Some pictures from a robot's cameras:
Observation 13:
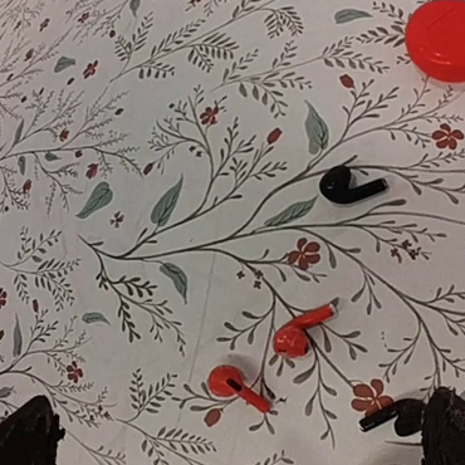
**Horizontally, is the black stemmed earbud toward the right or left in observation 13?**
Right

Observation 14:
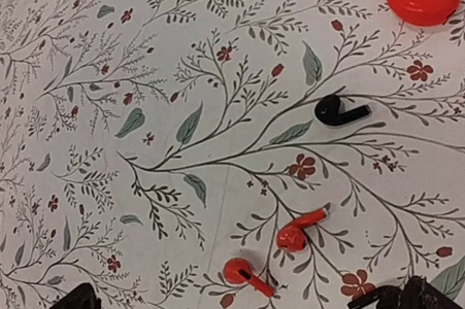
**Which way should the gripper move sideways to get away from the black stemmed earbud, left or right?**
Left

